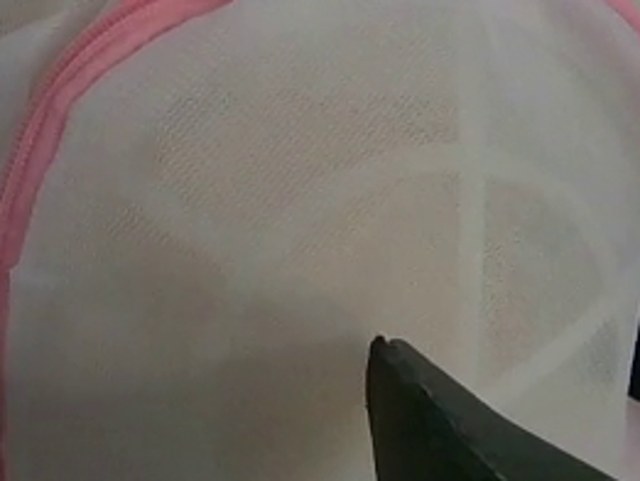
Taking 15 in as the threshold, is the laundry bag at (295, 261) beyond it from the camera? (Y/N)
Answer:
N
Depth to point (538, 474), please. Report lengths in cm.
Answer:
9.4 cm
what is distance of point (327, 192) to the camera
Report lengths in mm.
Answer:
152 mm
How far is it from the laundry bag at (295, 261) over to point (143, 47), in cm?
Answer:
4.1 cm
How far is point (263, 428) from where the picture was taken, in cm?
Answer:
15.2 cm
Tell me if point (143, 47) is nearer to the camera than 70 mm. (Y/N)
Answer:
N
